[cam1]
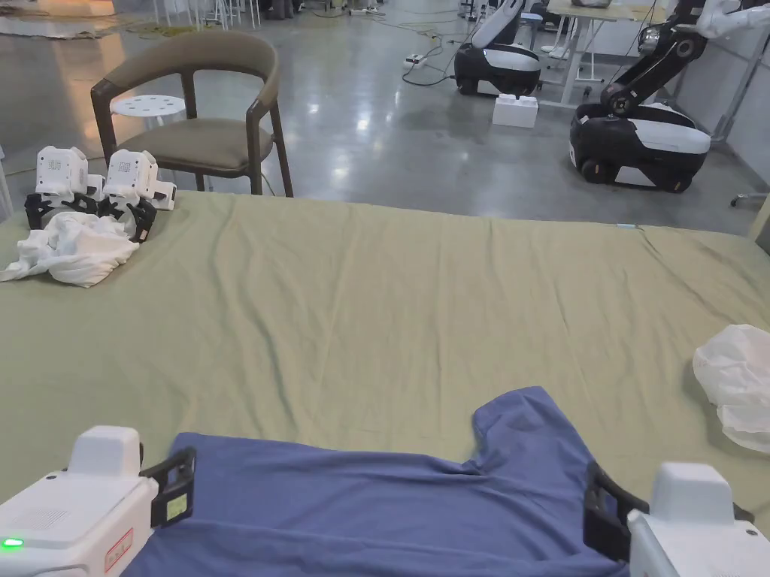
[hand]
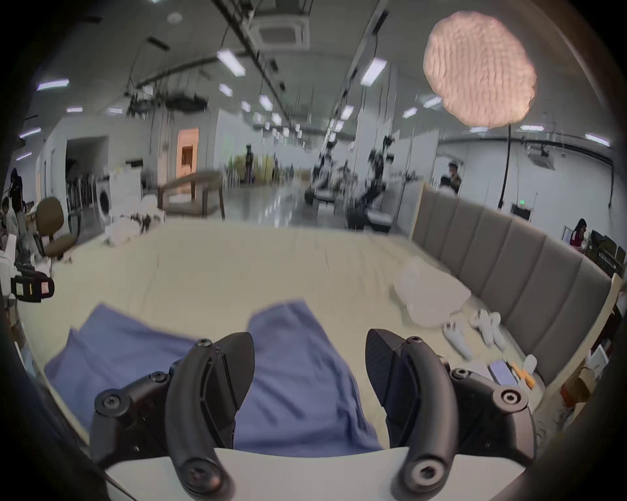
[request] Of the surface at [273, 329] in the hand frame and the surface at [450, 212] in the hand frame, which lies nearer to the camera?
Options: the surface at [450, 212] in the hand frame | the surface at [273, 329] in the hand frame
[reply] the surface at [273, 329] in the hand frame
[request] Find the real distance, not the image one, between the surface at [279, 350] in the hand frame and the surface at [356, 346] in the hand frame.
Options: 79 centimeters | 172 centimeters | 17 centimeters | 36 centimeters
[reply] 17 centimeters
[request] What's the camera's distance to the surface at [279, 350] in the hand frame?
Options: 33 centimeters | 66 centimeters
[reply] 33 centimeters
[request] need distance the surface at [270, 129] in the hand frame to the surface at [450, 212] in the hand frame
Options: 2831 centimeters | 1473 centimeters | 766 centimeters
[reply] 766 centimeters
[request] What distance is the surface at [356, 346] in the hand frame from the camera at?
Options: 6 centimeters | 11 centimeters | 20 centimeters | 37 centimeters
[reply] 37 centimeters
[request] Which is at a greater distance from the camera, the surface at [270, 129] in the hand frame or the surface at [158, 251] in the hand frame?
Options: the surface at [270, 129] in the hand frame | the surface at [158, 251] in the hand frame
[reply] the surface at [270, 129] in the hand frame
